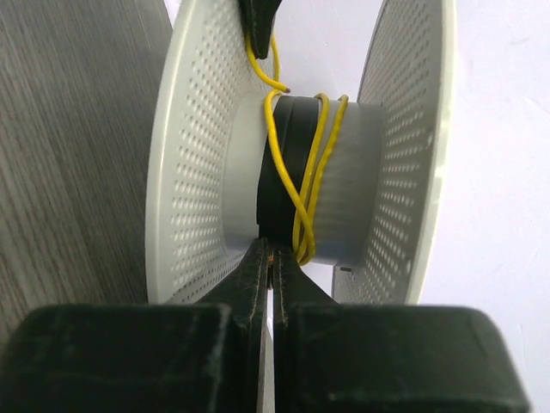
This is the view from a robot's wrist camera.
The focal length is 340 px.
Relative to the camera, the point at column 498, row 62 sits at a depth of 23.8 cm.
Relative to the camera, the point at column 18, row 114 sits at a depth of 11.8 cm.
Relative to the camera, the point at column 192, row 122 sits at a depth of 9.9 cm.
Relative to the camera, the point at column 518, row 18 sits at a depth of 23.2 cm.
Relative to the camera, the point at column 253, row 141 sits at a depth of 13.7 cm.
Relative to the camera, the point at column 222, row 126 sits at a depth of 12.5 cm.
